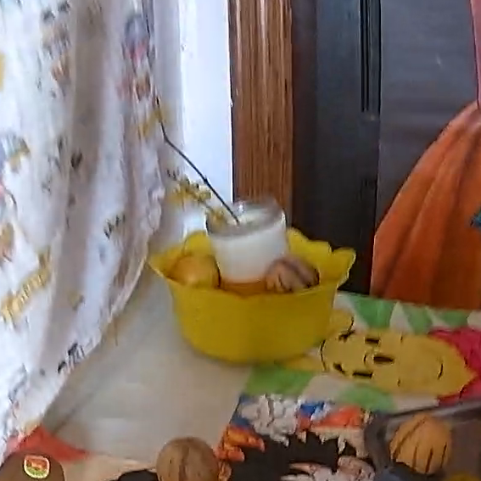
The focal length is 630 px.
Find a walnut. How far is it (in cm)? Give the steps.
Position in the image: (187, 467)
Edge pixels: (156, 470), (220, 470)
Size in pixels = 220 - 156 = 64 px
True size ≈ 4.8 cm
Depth = focal length · true size / size in pixels = 630 · 4.8 / 64 = 47.2 cm
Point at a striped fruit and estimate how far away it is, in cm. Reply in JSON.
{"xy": [419, 443], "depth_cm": 45.8}
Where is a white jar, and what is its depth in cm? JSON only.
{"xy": [251, 243], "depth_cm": 60.4}
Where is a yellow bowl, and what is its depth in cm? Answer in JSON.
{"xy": [251, 321], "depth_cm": 60.8}
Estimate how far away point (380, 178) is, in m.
0.926
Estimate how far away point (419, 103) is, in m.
0.858
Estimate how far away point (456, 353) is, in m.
0.660
